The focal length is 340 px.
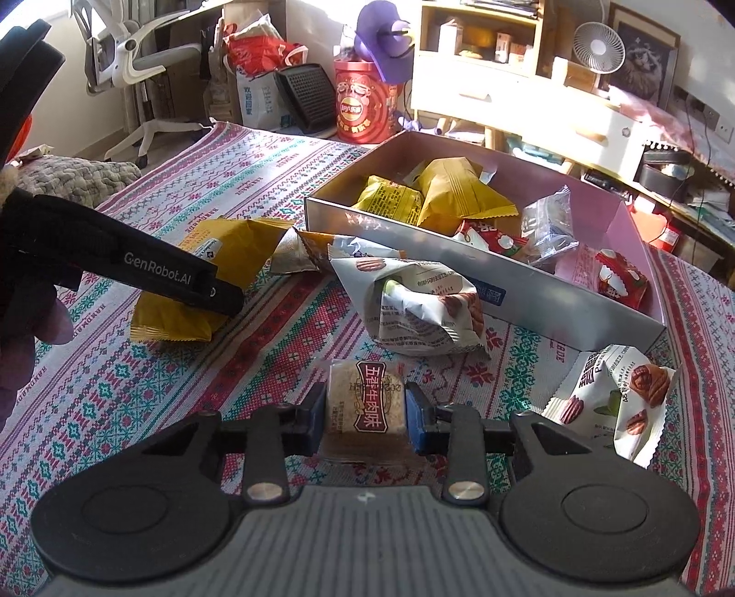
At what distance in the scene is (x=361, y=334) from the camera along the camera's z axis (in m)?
0.198

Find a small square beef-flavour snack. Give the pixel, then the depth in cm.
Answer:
(367, 395), 12.3 cm

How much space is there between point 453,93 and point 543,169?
848mm

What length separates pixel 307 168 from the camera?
357mm

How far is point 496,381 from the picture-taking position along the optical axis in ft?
0.574

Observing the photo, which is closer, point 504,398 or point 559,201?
point 504,398

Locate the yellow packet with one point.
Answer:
[230, 239]

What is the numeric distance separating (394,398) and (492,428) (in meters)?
0.044

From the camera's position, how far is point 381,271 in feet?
0.524

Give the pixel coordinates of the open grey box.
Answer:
[413, 247]

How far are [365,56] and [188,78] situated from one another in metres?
1.007

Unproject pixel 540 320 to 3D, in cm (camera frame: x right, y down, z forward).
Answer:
(10.9, 0.5, 19.1)

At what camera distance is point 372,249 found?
18.5 centimetres

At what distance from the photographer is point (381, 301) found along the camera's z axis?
16.3 cm

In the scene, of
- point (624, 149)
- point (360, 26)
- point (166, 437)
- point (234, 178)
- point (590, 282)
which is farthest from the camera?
point (360, 26)

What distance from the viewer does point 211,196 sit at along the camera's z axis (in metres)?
0.311

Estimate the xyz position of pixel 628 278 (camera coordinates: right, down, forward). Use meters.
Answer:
(0.167, -0.021, 0.168)

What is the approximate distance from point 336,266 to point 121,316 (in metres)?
0.169

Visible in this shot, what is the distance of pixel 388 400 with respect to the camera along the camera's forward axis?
12.2 cm
